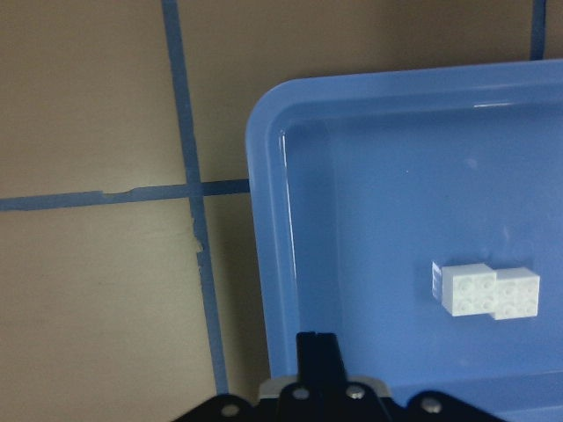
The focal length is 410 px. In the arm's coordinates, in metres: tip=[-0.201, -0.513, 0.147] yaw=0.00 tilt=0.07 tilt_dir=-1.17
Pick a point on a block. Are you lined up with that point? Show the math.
Block: pixel (468, 285)
Spot straight below the gripper: (296, 255)
Offset right in the picture ≈ 0.121 m
Offset up in the picture ≈ -0.021 m
Picture right, in the arm's axes = (cos(yaw), sin(yaw)) = (cos(0.00), sin(0.00)) = (1.000, 0.000)
Picture up, in the arm's axes = (-sin(yaw), cos(yaw)) = (0.000, 1.000)
Move = offset right × picture right + offset up × picture up = 0.121 × (1.000, 0.000) + (-0.021) × (0.000, 1.000) = (0.121, -0.021) m
New position = tip + move = (-0.201, -0.513) + (0.121, -0.021) = (-0.080, -0.534) m
Length of the move = √(0.121² + (-0.021)²) = 0.123 m
Lined up (within 0.02 m)? 0.123 ≥ 0.02, so no
